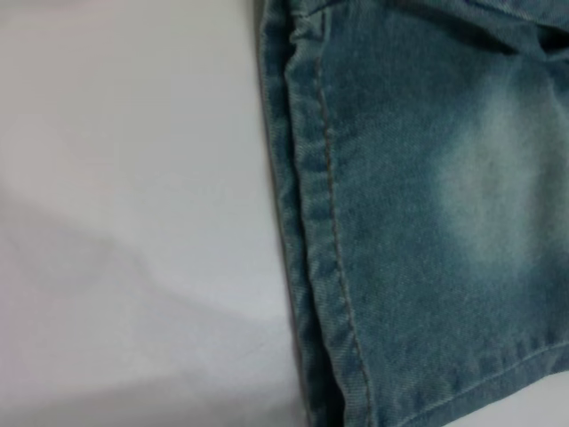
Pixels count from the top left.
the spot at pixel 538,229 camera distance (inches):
12.2
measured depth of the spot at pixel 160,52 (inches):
6.5
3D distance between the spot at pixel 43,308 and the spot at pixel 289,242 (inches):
3.3
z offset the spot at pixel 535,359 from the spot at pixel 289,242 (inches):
4.3
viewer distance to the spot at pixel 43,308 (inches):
5.6
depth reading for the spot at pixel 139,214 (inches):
6.3
